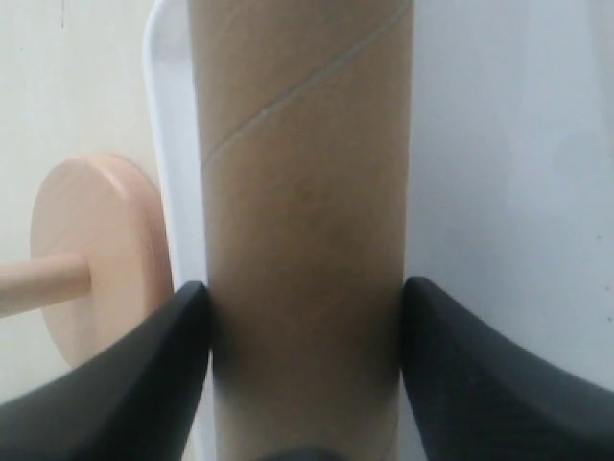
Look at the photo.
Q: Estimate, in the real 3D scene, the distance from the tray near (499, 144) to the spot at (108, 309). Answer in a sentence.
A: It comes to 203 mm.
Q: From where the camera stands, is the spot at (372, 64) or the tray near (499, 144) closer? Answer in a sentence.
A: I'd say the spot at (372, 64).
Q: what is distance of the cardboard tube near (302, 173) to the camera
Answer in a sentence.
A: It's roughly 91 mm from the lens.
Q: what's the real distance the cardboard tube near (302, 173) to the spot at (175, 22)
Tell me briefly.
A: Just about 153 mm.
Q: Estimate the real-world distance between the spot at (372, 64) and the spot at (293, 41). Tell me briefly.
A: ~16 mm
Q: Answer this for the image: the spot at (313, 378) closer to the camera than the spot at (108, 309)? Reply YES or NO.
A: YES
